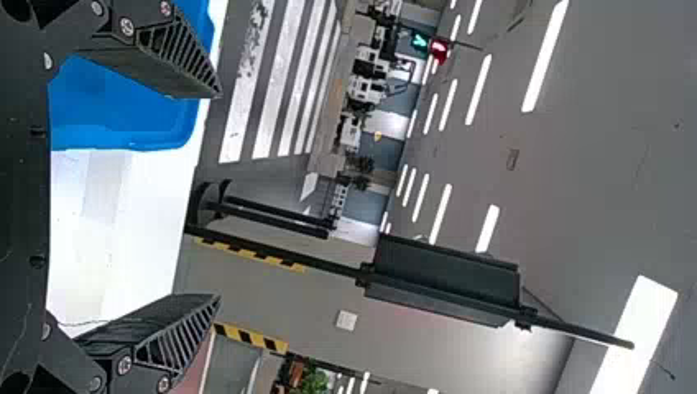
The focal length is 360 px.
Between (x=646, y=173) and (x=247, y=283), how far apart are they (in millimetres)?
2573

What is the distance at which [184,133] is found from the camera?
1.028 ft

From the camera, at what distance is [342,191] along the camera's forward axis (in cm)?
1105.7

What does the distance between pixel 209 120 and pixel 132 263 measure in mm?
1864

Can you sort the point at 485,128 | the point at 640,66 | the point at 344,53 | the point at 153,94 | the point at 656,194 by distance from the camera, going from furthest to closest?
the point at 344,53 → the point at 485,128 → the point at 640,66 → the point at 656,194 → the point at 153,94

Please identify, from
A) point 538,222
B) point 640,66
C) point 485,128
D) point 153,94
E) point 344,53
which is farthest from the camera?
point 344,53

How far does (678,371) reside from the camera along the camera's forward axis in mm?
1623

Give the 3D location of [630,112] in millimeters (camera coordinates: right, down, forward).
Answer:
(1899, -561, 2382)

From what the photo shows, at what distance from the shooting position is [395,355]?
2.353 meters

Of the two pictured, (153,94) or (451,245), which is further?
(451,245)

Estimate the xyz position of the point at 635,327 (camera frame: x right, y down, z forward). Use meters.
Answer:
(1.529, 0.710, 1.885)

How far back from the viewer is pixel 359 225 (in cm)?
1134.6

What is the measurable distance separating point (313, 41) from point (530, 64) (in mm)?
2584

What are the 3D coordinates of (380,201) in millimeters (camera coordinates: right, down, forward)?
(984, 189, 11248)

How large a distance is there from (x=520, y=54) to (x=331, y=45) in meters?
2.599

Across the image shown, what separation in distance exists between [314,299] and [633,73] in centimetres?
268.7

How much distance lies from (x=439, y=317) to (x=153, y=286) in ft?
6.998

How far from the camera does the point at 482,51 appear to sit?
6480mm

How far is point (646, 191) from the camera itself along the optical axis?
2.086 metres

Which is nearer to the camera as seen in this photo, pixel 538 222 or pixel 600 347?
pixel 600 347

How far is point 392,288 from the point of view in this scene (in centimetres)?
157.5

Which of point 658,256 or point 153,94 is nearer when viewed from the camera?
point 153,94

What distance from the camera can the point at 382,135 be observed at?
1104.4 centimetres
